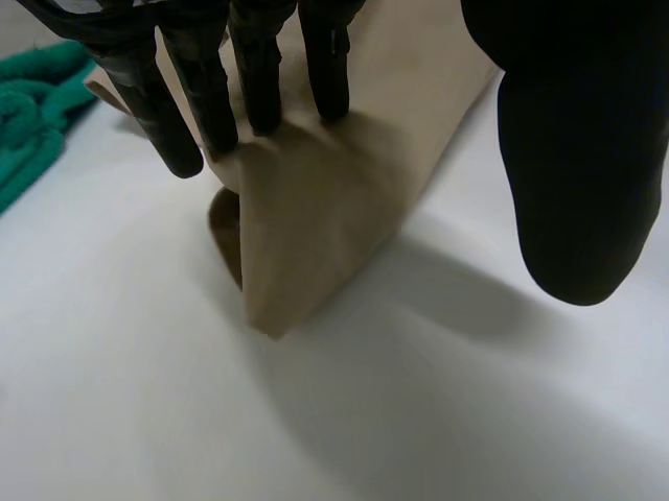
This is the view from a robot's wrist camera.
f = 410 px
distance camera the green cloth at pixel <30, 116>
Measure in cm. Roughly is fine. -> 33 centimetres
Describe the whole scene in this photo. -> A black gripper with several long fingers at the top left and one thick, rounded finger at the right reaches down over a piece of tan fabric. The fabric comes to a folded corner on a plain white surface. Part of a bunched-up green cloth shows at the left edge.
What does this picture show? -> It shows a close view of a black gripper's fingers over a tan piece of fabric on a white surface, with some green cloth off to the left.
What distance is the point at <55, 317> from the camera at, in cm? Roughly is fine. -> 24 centimetres
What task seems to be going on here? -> Handling or folding fabric
